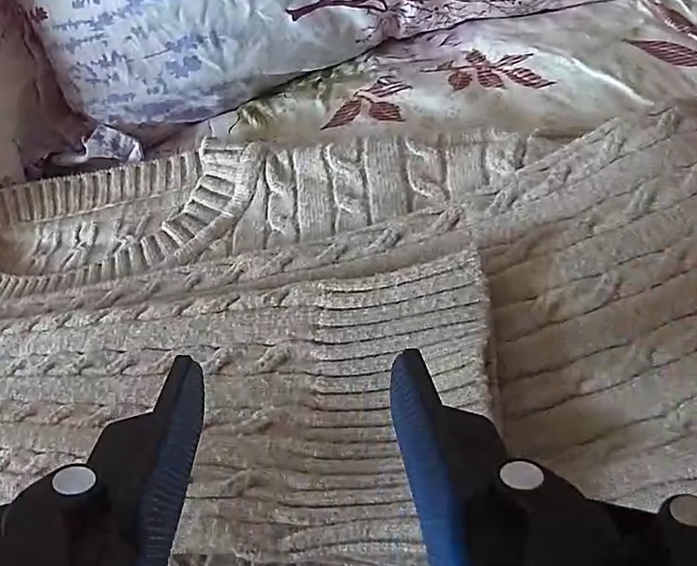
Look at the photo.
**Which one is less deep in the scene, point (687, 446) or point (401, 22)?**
Point (687, 446) is nearer the lens.

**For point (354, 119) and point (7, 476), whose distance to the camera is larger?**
It would be point (354, 119).

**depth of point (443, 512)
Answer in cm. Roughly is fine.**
It's 8 centimetres away.

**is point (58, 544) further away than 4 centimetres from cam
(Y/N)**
Y

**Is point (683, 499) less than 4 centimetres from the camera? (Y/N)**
N

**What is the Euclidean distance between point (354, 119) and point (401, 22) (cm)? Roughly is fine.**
That's roughly 6 centimetres.

